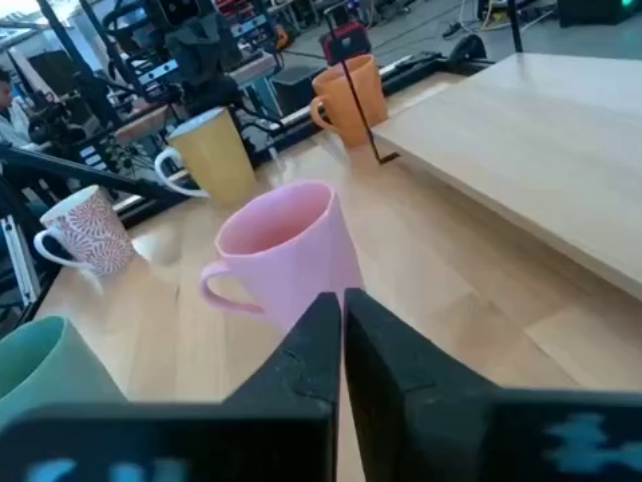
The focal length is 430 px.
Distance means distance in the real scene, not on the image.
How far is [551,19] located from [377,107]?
373.4cm

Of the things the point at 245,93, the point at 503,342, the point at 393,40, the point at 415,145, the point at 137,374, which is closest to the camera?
the point at 503,342

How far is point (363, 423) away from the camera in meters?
0.084

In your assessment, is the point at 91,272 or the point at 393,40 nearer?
the point at 91,272

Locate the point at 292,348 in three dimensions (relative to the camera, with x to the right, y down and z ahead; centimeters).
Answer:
(-0.5, 1.8, 7.4)

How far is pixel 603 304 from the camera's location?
25.5cm

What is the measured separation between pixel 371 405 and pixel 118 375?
365 millimetres

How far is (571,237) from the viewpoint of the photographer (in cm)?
25.0

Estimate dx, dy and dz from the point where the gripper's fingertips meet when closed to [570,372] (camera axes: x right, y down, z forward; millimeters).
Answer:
(125, 49, 120)

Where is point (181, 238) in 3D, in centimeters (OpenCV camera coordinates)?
(-19.0, -0.3, 57.8)

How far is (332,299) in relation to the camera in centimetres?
9.8

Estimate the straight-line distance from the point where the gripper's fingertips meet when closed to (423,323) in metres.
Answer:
0.199

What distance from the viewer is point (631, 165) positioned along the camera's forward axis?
10.91 inches

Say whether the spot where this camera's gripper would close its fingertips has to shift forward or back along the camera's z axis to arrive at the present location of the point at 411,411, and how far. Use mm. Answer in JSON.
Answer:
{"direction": "back", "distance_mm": 49}

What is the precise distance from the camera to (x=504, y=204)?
298 millimetres

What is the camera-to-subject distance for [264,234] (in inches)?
11.29

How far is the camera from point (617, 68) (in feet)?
1.279

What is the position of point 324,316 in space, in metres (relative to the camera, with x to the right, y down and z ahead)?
(0.001, 0.016, 0.089)

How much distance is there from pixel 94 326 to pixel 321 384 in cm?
48.6

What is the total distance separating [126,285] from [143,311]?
0.297 ft

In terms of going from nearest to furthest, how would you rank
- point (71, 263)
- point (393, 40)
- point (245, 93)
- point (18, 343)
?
1. point (18, 343)
2. point (71, 263)
3. point (245, 93)
4. point (393, 40)

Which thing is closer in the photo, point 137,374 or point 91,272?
point 137,374

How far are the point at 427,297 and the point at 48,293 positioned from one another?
560 millimetres

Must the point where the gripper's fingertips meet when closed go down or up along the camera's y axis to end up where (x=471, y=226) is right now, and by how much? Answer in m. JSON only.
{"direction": "up", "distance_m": 0.030}

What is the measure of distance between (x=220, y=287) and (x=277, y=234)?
0.169 metres

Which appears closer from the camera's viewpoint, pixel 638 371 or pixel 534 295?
pixel 638 371

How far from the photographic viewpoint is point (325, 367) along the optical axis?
6.8 cm
